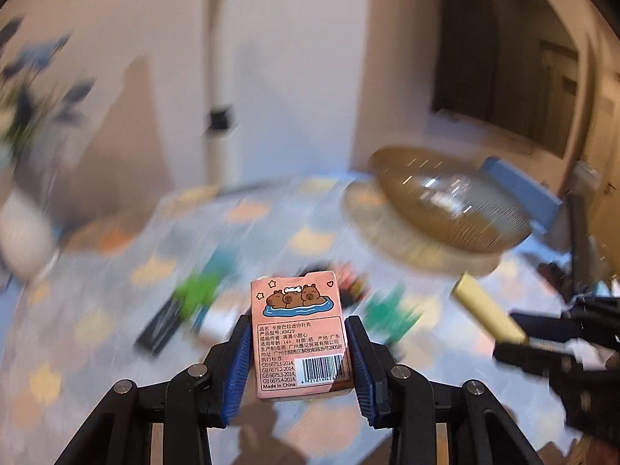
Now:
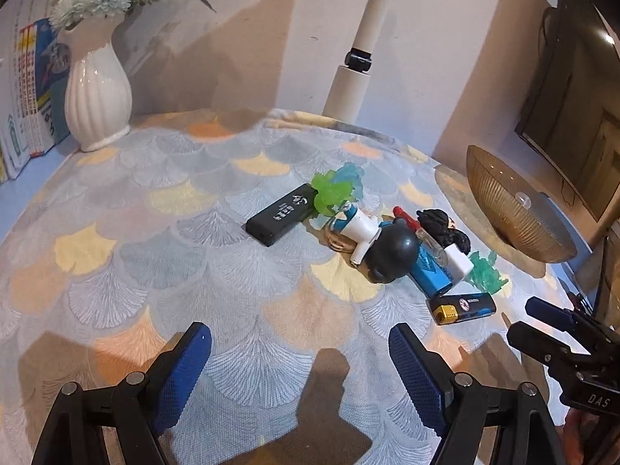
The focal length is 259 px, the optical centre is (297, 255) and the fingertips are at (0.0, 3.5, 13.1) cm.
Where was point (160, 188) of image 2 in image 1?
[80, 319]
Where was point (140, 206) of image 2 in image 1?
[70, 340]
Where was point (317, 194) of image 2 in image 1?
[185, 298]
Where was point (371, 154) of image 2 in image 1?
[257, 212]
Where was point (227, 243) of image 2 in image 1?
[125, 364]
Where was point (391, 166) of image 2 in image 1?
[282, 216]
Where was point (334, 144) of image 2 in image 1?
[217, 218]
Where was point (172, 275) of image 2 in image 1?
[95, 398]
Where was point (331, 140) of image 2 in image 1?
[214, 213]
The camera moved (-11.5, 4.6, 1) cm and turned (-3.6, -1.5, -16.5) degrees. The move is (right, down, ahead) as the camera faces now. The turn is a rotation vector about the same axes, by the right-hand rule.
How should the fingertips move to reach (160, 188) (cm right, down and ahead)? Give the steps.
Same point in image 1: (80, 319)
Lens distortion: too large to triangulate
Depth ≈ 19.3 cm
Right of the camera ≈ -11.7 cm
Down from the camera ≈ -5.8 cm
Offset = (right, down, depth) - fingertips = (-11.7, -5.8, 19.3) - (0.0, 3.5, 13.1) = (-11.7, -9.3, 6.2) cm
Between the fingers? no
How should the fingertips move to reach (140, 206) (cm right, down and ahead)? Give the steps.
Same point in image 1: (70, 340)
Lens distortion: too large to triangulate
Depth ≈ 17.3 cm
Right of the camera ≈ -12.2 cm
Down from the camera ≈ -3.9 cm
Offset = (right, down, depth) - fingertips = (-12.2, -3.9, 17.3) - (0.0, 3.5, 13.1) = (-12.2, -7.4, 4.2) cm
Between the fingers? no
